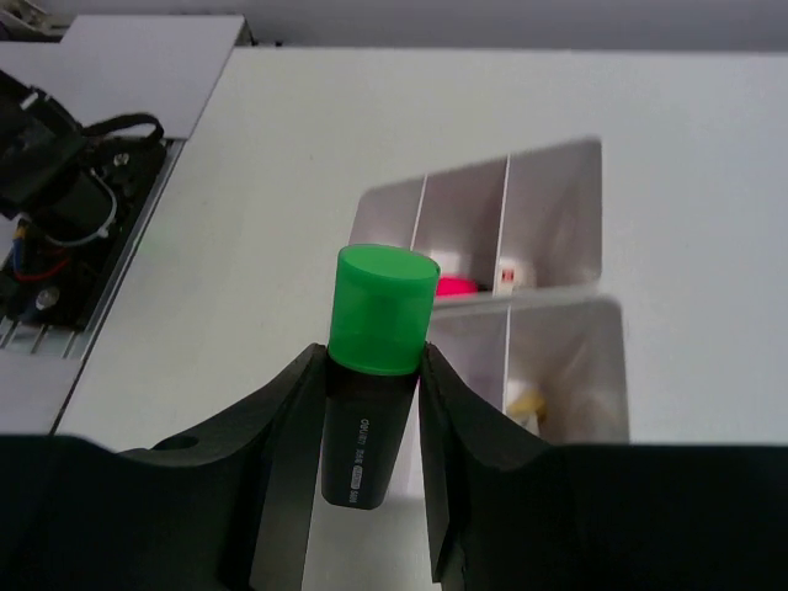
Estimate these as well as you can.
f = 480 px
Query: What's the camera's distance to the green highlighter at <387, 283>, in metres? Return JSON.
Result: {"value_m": 0.116}
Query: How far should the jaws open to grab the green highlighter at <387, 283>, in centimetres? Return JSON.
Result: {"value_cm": 2.5}
